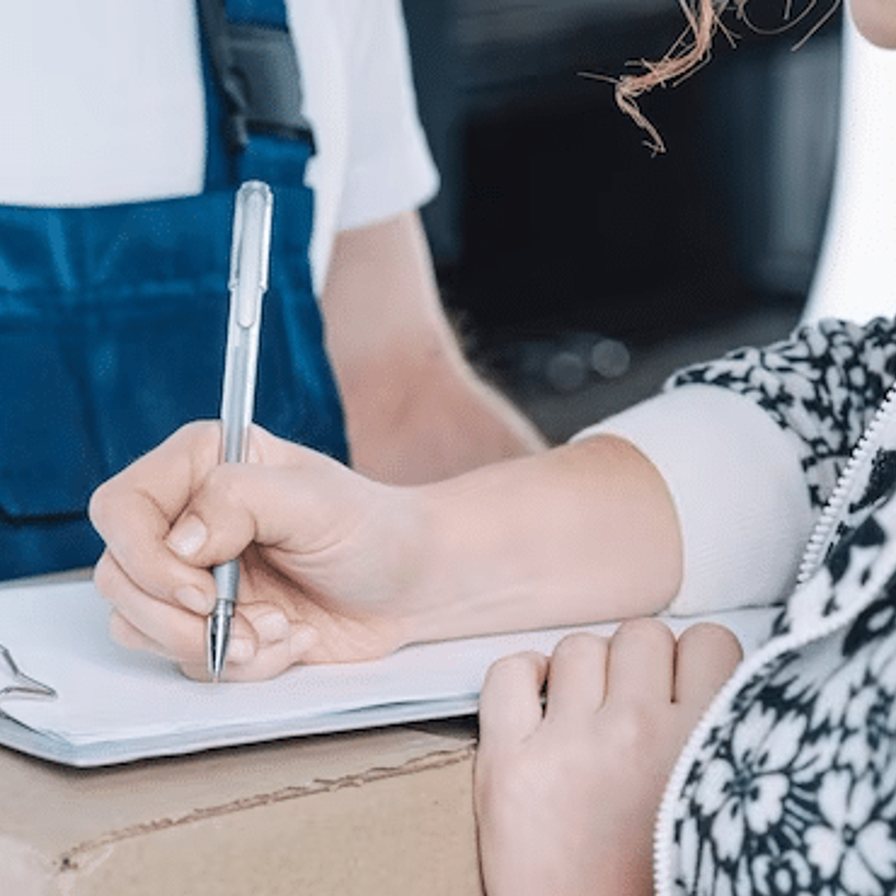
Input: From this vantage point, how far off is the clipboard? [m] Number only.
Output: 0.804
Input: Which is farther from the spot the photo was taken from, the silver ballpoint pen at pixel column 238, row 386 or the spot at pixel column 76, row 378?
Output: spot at pixel column 76, row 378
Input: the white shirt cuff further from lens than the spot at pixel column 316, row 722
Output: yes
